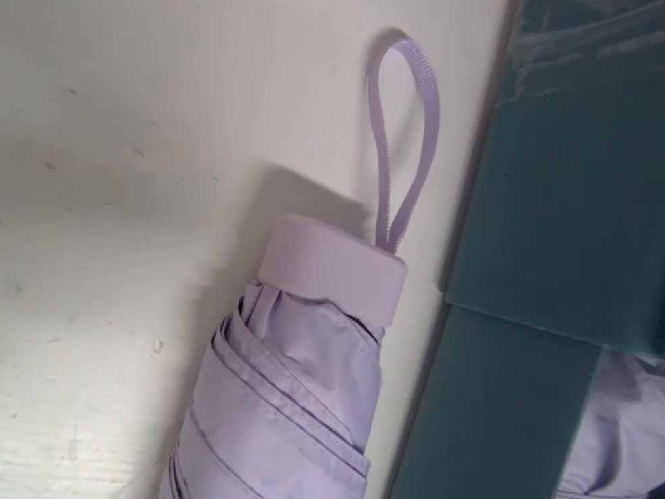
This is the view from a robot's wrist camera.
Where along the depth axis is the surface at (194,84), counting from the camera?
It's about 14.3 cm away.
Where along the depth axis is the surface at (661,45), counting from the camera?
It's about 17.2 cm away.
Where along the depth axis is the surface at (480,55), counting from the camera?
It's about 21.7 cm away.
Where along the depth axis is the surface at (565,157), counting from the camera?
It's about 18.7 cm away.
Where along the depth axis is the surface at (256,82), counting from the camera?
It's about 15.6 cm away.
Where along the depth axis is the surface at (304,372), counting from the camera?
It's about 14.3 cm away.
